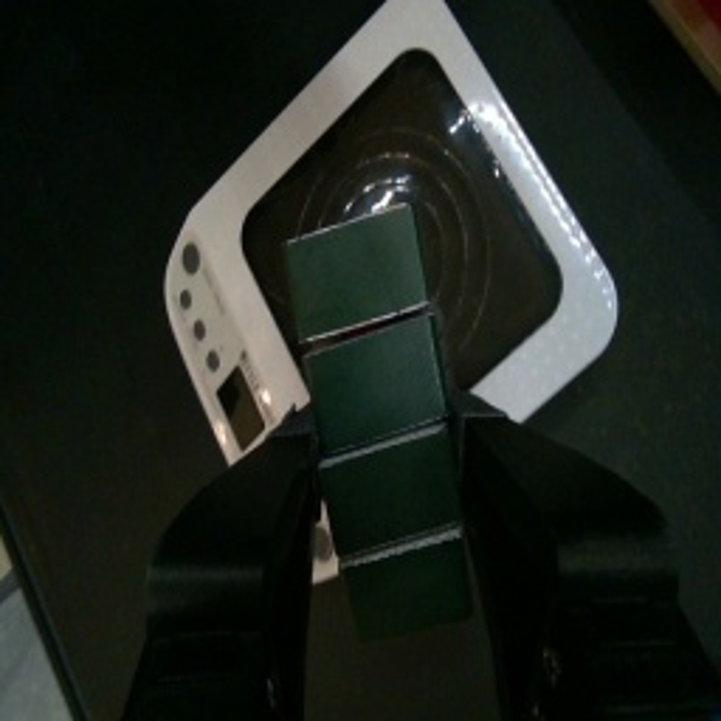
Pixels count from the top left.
what depth is the stove located at x=536, y=201 at
I need it in cm. Leave out the unit. 20.0
